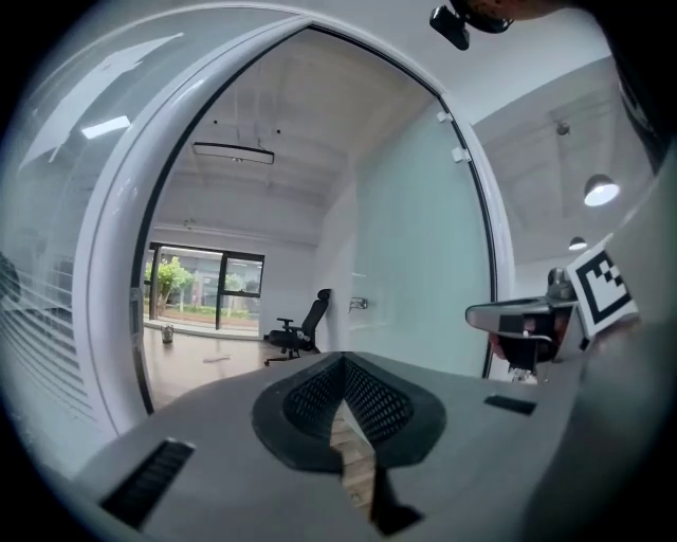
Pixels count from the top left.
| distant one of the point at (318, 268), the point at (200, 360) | The point at (318, 268). |
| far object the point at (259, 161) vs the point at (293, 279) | The point at (293, 279). |
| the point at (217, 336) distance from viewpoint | 8.8 ft. |
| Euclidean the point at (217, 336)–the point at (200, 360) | 4.0 ft. |
